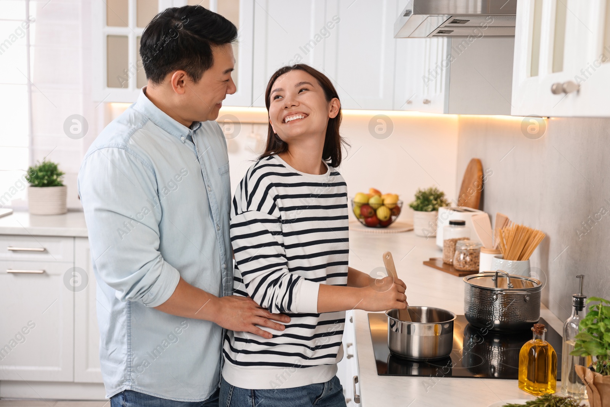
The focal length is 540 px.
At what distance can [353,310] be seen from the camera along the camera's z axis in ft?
5.32

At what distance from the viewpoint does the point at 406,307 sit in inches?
47.4

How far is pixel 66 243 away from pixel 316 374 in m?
1.89

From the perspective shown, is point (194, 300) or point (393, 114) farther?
point (393, 114)

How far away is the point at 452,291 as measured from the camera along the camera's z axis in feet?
5.91

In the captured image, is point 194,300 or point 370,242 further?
point 370,242

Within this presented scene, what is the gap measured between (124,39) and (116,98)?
0.30 metres

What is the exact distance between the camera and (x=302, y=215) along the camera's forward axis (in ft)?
3.76

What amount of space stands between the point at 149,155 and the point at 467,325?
94cm

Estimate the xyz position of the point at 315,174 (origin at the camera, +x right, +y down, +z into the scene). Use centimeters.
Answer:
(2, -6, 122)

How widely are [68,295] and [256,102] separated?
1335 mm

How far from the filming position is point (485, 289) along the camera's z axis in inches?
52.0

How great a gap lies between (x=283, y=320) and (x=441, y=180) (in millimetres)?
2235

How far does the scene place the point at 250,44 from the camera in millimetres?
2719

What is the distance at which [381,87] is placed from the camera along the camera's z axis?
2.76m

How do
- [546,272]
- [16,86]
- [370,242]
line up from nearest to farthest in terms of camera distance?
[546,272], [370,242], [16,86]

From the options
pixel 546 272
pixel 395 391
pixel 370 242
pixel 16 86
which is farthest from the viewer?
pixel 16 86

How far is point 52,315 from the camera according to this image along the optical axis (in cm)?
267

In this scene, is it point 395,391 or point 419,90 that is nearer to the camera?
point 395,391

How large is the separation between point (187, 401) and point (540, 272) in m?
1.12

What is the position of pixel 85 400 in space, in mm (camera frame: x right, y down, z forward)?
(-1131, 1014, 2783)

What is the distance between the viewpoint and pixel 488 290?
132cm

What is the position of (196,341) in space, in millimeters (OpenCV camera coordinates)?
(-241, 308, 1200)
